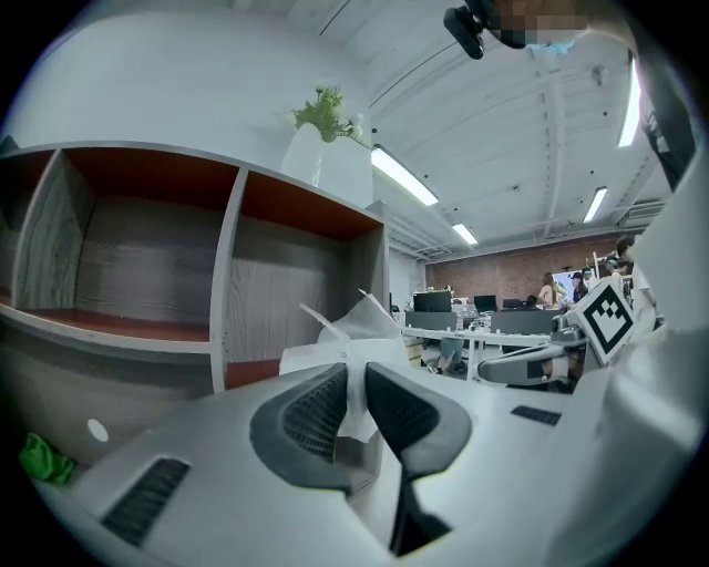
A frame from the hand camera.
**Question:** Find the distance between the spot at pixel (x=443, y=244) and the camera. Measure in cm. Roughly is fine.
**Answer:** 398 centimetres

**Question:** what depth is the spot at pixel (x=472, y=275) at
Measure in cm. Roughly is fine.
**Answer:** 406 centimetres

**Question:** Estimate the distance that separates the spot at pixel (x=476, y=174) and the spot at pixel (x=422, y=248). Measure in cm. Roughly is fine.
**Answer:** 259 centimetres

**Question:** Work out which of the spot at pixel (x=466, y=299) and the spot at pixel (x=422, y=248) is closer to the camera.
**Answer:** the spot at pixel (x=466, y=299)

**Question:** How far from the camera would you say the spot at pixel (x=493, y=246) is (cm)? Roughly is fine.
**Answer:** 368 centimetres

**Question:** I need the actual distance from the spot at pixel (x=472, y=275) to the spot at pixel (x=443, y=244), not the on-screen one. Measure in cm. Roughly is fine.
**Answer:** 124 centimetres

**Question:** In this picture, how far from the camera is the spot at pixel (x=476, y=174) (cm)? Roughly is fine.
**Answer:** 175 centimetres

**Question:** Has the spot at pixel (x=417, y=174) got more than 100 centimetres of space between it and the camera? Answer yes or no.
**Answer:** yes

